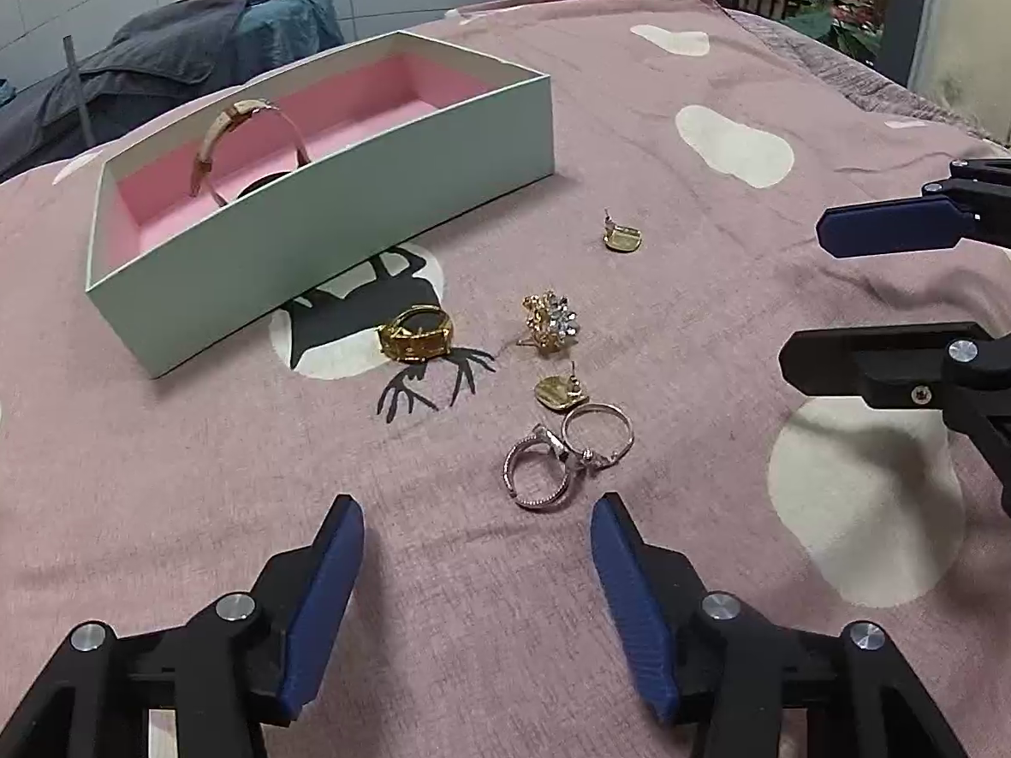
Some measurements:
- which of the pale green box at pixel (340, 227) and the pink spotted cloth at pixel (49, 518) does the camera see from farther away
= pale green box
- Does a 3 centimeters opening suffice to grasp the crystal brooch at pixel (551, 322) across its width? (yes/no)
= yes
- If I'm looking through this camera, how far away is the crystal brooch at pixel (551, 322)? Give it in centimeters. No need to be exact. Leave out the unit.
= 16
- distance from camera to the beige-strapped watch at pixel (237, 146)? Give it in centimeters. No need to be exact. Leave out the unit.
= 27
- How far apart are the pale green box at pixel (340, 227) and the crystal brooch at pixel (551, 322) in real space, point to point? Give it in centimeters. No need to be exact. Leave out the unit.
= 9
